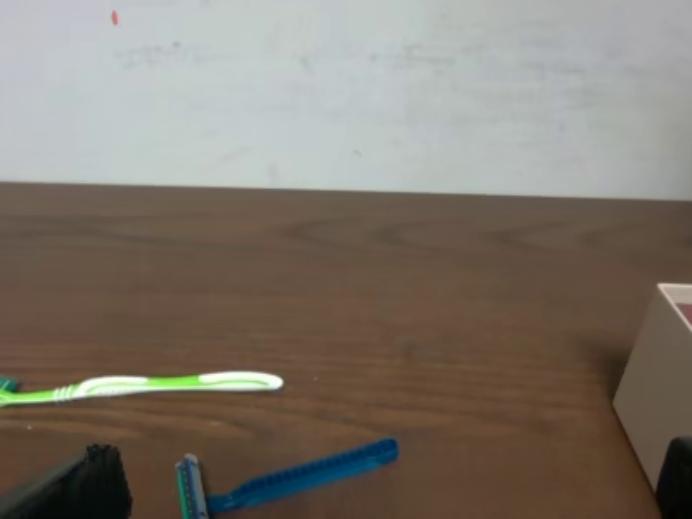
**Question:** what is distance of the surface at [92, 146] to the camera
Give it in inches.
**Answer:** 23.6 inches.

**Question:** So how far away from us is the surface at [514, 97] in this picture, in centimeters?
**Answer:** 57.4 centimeters.

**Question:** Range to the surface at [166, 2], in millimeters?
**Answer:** 531 millimeters.

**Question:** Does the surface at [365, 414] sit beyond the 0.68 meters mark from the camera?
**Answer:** No.

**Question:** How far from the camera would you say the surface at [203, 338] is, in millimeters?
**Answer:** 397 millimeters.

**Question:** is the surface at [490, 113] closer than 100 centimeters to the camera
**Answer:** Yes.

